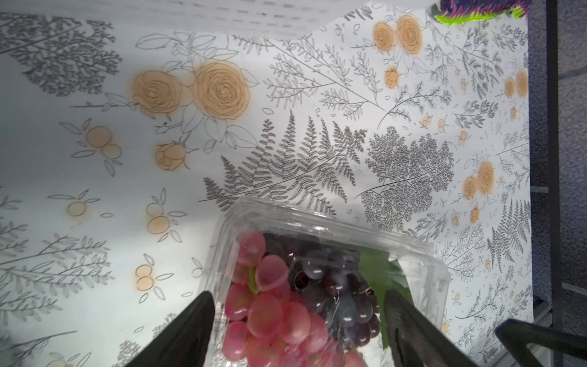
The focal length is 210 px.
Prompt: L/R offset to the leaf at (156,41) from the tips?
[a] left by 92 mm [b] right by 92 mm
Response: a

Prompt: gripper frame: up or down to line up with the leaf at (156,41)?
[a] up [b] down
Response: a

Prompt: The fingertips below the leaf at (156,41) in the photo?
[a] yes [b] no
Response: a

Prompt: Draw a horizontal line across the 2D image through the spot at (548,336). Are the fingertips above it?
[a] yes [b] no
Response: a

